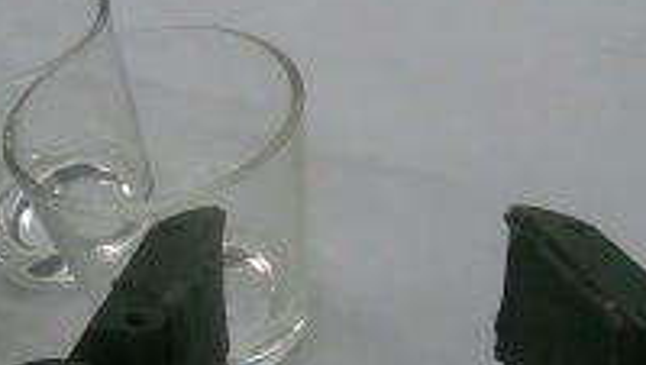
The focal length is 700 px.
**Question:** Taking 700 mm as the threshold, is point 599,46 beyond it from the camera? (yes/no)
**Answer:** no

**Question:** What's the distance from my viewpoint to point 576,353 (mm)? Just the number.
**Answer:** 80

**Question:** Would you say point 457,340 or point 550,292 is farther from the camera?
**Answer:** point 457,340

**Question:** distance from camera to point 318,240 (mm)? Just the number.
**Answer:** 250

**Question:** How far is point 318,240 from point 576,353 (mm)? Just the number.
**Answer:** 173

